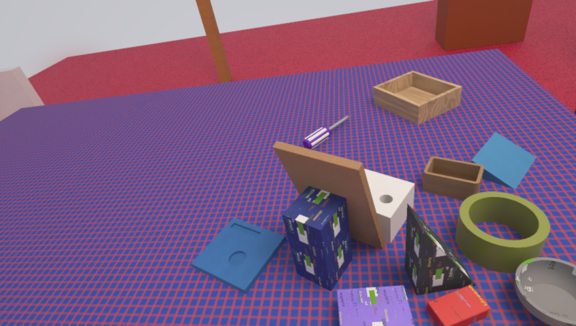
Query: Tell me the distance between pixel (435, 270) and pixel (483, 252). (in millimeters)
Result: 78
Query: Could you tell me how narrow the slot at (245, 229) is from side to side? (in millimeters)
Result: 11
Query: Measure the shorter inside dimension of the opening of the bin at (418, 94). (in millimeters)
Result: 108
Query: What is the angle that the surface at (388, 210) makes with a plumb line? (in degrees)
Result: 90
